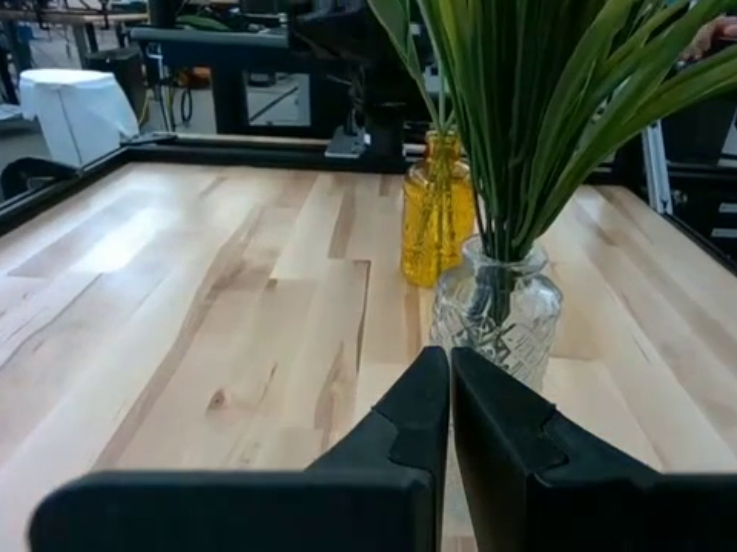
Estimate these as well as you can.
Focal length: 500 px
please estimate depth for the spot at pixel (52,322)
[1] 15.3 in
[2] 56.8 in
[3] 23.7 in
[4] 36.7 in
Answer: 1
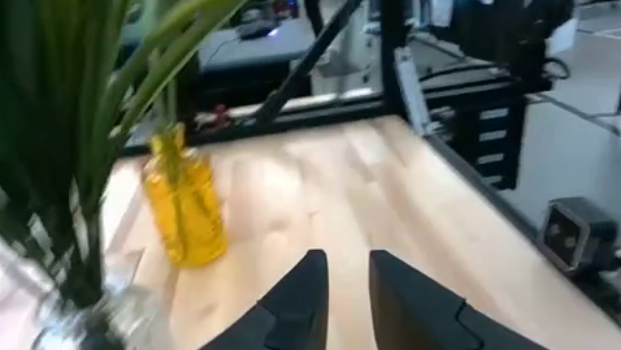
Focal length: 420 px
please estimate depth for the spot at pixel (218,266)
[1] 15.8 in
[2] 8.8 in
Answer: 1
